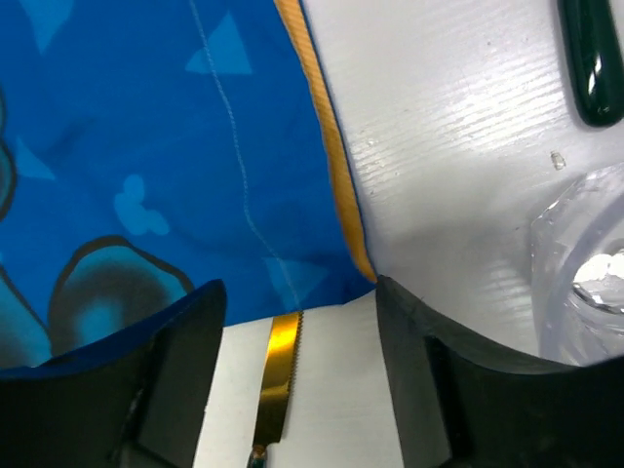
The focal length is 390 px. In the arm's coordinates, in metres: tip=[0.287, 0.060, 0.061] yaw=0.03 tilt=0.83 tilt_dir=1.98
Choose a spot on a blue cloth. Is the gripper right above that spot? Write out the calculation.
Blue cloth: pixel (163, 158)
Where the gripper would land: (325, 272)
Gap right in the picture: about -0.090 m
Gap up in the picture: about 0.055 m
Picture right, in the arm's axes = (cos(yaw), sin(yaw)) = (cos(0.03), sin(0.03)) = (1.000, 0.030)
Picture up, in the arm's axes = (-sin(yaw), cos(yaw)) = (-0.030, 1.000)
Move = gap right * picture right + gap up * picture up = -0.090 * (1.000, 0.030) + 0.055 * (-0.030, 1.000) = (-0.092, 0.052) m
New position = tip + move = (0.287, 0.060) + (-0.092, 0.052) = (0.195, 0.112) m
Length of the move = sqrt((-0.092)^2 + 0.052^2) = 0.106 m
Lined up (within 0.02 m)? 0.106 >= 0.02, so no
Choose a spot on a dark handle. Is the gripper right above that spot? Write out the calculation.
Dark handle: pixel (590, 36)
Where the gripper would land: (325, 272)
Gap right in the picture: about 0.095 m
Gap up in the picture: about 0.087 m
Picture right, in the arm's axes = (cos(yaw), sin(yaw)) = (cos(0.03), sin(0.03)) = (1.000, 0.030)
Picture up, in the arm's axes = (-sin(yaw), cos(yaw)) = (-0.030, 1.000)
Move = gap right * picture right + gap up * picture up = 0.095 * (1.000, 0.030) + 0.087 * (-0.030, 1.000) = (0.092, 0.090) m
New position = tip + move = (0.287, 0.060) + (0.092, 0.090) = (0.379, 0.150) m
Length of the move = sqrt(0.092^2 + 0.090^2) = 0.129 m
Lined up (within 0.02 m)? 0.129 >= 0.02, so no
